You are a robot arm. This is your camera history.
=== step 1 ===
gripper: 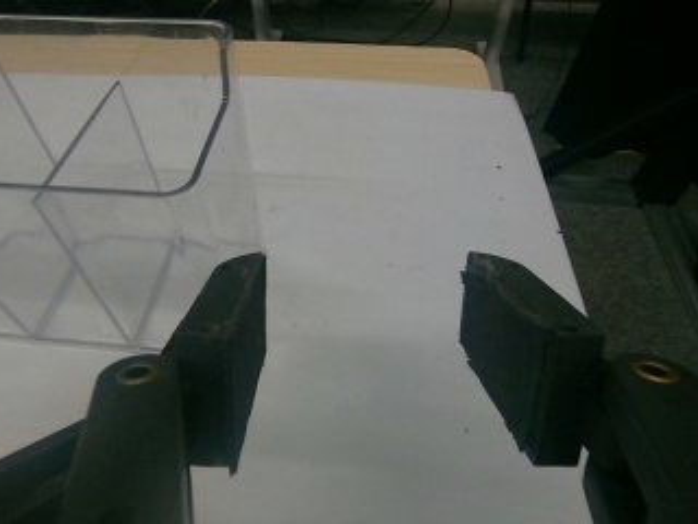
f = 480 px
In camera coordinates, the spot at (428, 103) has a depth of 29.0 centimeters.
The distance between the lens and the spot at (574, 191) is 118.8 centimeters.
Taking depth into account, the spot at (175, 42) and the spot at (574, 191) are 120.7 centimeters apart.
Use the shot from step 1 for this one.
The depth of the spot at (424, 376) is 17.8 centimeters.
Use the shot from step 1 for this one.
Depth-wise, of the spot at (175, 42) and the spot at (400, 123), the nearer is the spot at (175, 42).
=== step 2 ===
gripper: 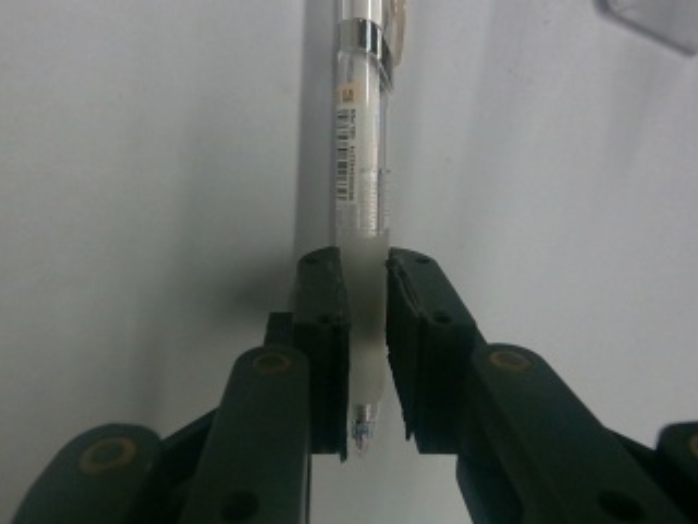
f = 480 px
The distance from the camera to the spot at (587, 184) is 15.4 centimeters.
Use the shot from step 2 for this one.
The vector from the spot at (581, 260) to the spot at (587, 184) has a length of 2.5 centimeters.
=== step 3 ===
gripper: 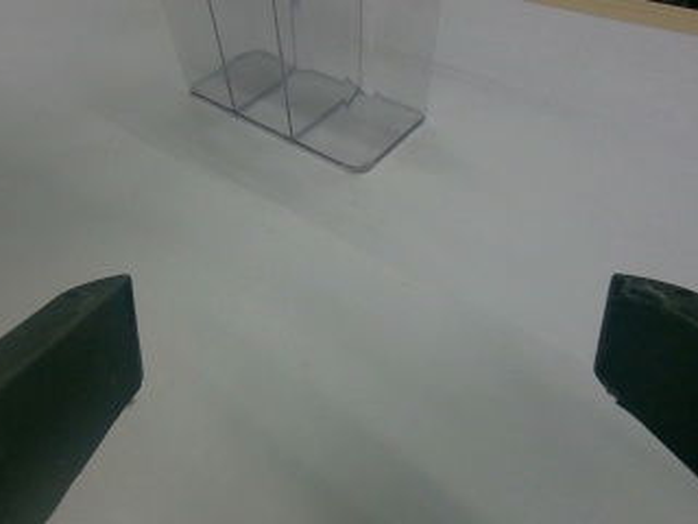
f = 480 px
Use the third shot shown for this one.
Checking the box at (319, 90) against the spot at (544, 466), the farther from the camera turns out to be the box at (319, 90).
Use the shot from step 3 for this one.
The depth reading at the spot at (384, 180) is 21.5 centimeters.
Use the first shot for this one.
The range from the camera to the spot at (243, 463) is 15.6 centimeters.
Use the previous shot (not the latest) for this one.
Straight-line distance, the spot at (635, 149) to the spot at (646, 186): 1.6 centimeters.
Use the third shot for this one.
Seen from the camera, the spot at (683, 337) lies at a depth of 7.4 centimeters.
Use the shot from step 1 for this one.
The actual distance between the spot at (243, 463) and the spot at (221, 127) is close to 10.8 centimeters.
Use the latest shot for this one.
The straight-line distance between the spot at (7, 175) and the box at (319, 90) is 16.1 centimeters.
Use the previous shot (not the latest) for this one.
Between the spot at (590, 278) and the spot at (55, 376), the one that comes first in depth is the spot at (55, 376).
